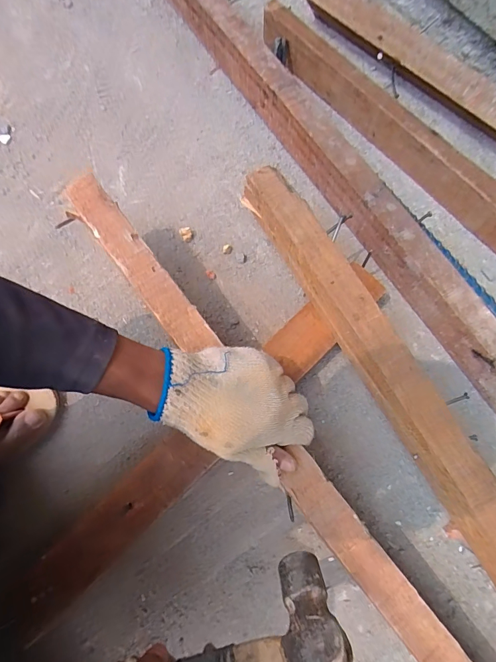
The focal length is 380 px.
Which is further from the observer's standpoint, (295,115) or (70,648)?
(295,115)

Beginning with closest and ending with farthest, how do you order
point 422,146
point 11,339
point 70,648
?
point 11,339 → point 70,648 → point 422,146

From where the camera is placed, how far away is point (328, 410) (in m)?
0.43

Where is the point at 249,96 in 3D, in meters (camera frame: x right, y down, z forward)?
(0.004, -0.328, 0.557)

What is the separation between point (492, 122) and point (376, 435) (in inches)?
16.77

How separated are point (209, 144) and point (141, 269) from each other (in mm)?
276

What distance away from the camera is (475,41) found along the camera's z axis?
1.731 ft

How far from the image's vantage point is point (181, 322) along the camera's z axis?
0.36 metres

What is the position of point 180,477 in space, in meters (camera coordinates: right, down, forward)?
(-0.069, 0.152, 0.383)

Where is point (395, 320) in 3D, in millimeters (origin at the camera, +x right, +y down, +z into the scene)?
(183, -11, 457)

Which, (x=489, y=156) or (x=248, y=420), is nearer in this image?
(x=248, y=420)

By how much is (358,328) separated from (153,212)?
0.33 m

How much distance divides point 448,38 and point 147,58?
438 millimetres

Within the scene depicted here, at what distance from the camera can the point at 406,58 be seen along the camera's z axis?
52.3 cm

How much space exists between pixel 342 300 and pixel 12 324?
27.2 cm

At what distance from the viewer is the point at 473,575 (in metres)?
0.37

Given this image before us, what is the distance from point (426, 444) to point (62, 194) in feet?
1.78

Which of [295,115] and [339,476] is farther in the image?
[295,115]

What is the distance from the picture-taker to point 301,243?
0.39 meters

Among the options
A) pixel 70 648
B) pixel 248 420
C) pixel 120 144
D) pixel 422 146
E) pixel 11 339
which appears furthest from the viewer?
pixel 120 144

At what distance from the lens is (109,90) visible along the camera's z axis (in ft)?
1.92

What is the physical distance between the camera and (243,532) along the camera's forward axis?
393 millimetres

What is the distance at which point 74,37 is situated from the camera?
0.61m
